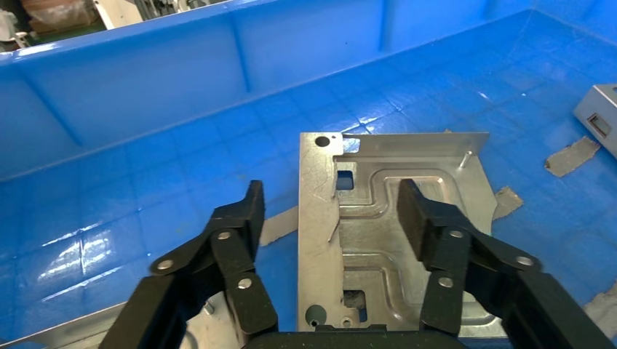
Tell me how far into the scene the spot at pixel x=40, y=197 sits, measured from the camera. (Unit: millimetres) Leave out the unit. 208
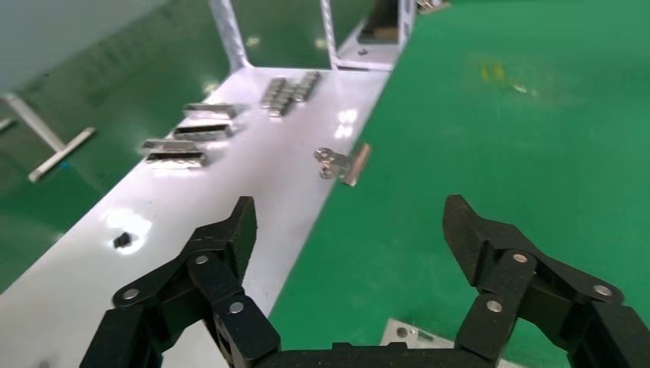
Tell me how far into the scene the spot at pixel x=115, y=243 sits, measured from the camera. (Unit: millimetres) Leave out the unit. 489
